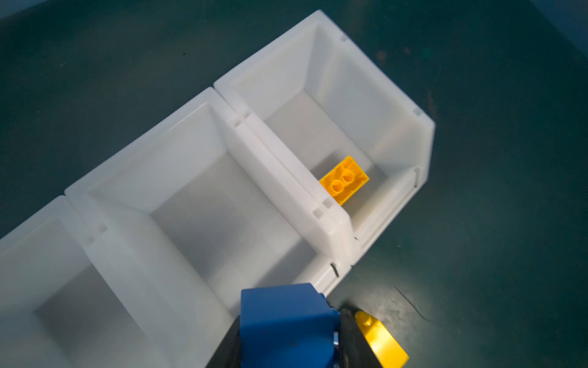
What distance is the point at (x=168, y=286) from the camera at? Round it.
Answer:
Looks like 6 in.
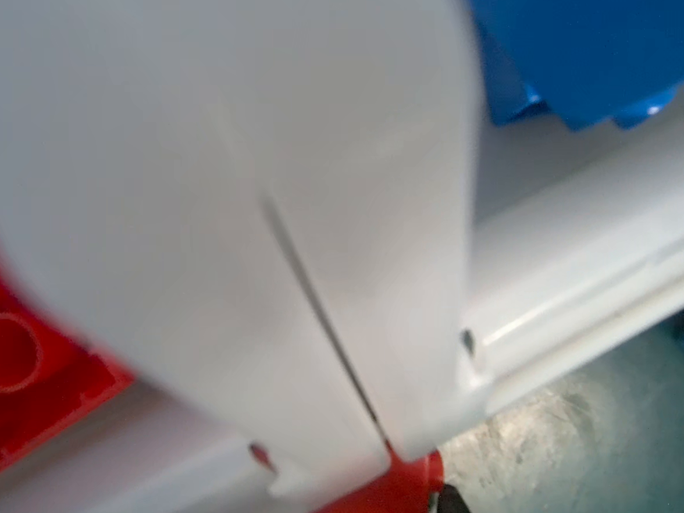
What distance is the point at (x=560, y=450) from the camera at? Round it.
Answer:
Looks like 4 in.
